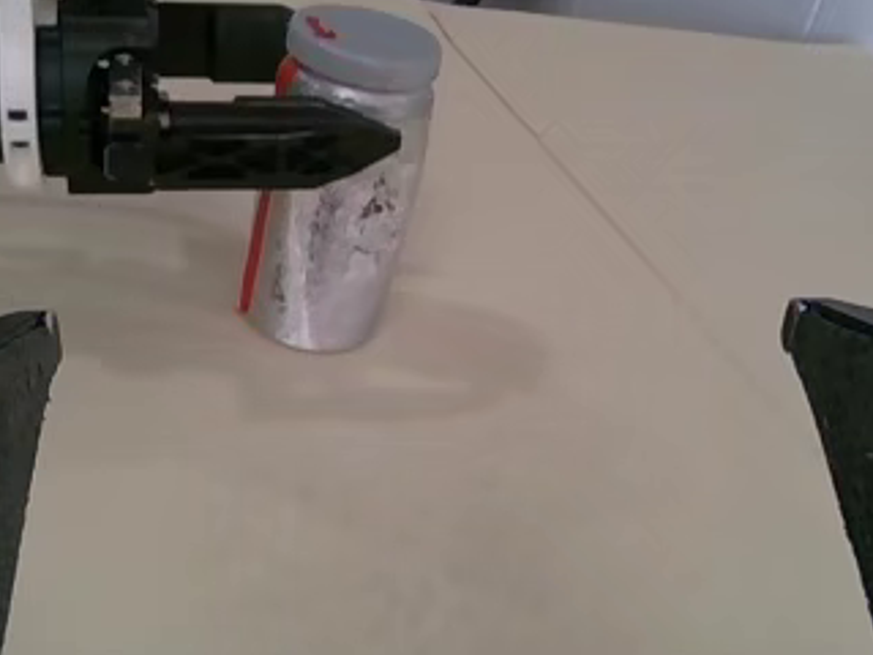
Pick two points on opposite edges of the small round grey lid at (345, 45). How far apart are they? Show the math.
True size ~ 4.8 cm
Opposite edges: (287, 34), (437, 64)
Size in the image = sqrt((437 - 287)**2 + (64 - 34)**2) = 153 px
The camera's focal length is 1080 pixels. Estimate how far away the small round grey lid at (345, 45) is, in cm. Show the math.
Distance from the camera = focal length * true size / size in the image = 1080 * 4.8 / 153 = 33.9 cm
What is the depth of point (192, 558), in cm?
29.5
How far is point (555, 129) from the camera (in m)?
0.61
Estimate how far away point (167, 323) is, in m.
0.38
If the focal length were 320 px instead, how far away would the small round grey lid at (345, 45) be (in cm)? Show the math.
Distance from the camera = focal length * true size / size in the image = 320 * 4.8 / 153 = 10.0 cm
